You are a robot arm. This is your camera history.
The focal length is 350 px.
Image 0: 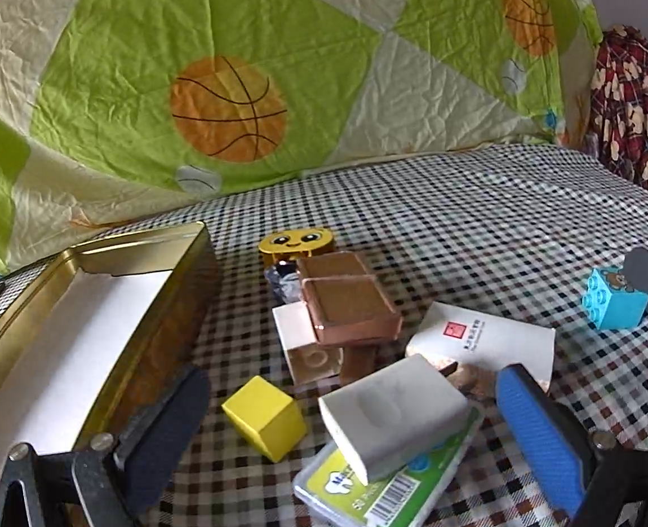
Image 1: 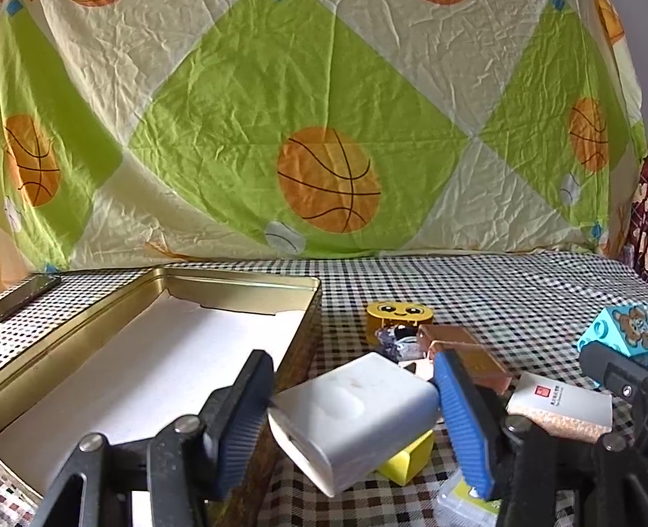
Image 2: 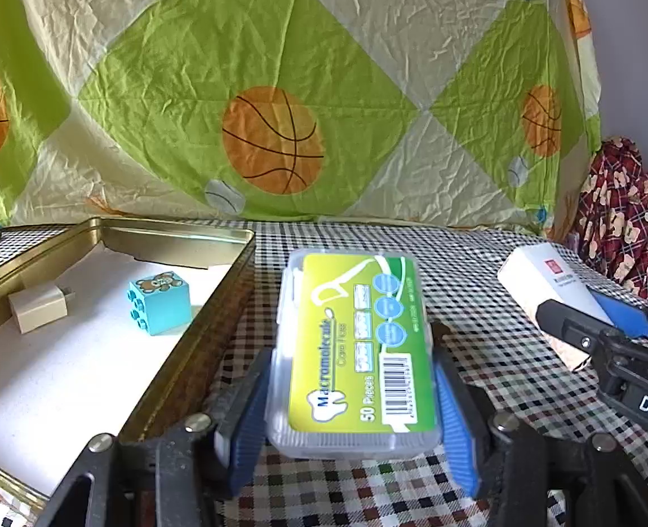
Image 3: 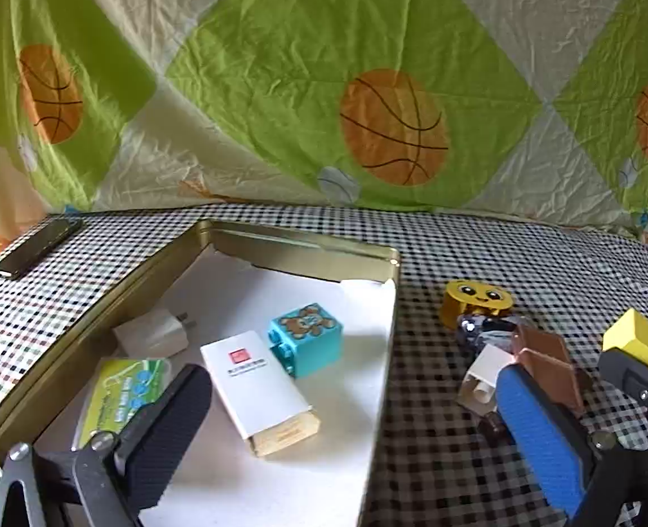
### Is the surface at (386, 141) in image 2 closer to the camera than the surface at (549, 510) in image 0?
no

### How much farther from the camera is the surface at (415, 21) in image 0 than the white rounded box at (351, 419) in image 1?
31.4 centimetres

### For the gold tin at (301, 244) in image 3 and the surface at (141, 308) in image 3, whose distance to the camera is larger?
the gold tin at (301, 244) in image 3

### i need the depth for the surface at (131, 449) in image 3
roughly 6.4 centimetres

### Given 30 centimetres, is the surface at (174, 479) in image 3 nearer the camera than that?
yes

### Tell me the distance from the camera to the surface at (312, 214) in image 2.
roughly 54.5 centimetres

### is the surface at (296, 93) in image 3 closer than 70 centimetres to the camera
yes

